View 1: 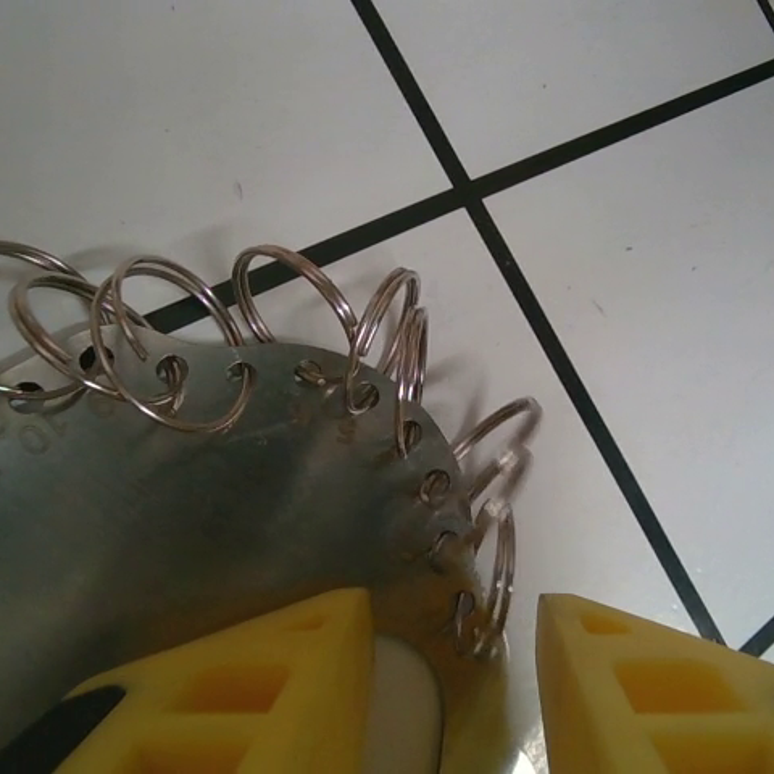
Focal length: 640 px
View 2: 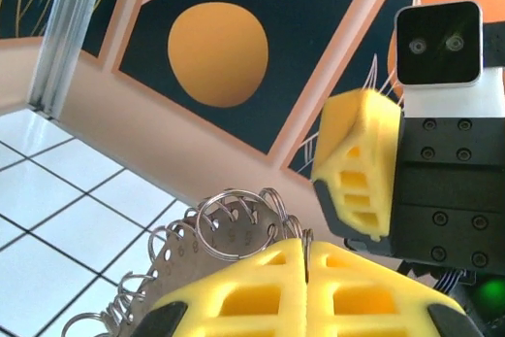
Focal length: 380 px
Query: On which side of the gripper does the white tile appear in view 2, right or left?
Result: Left
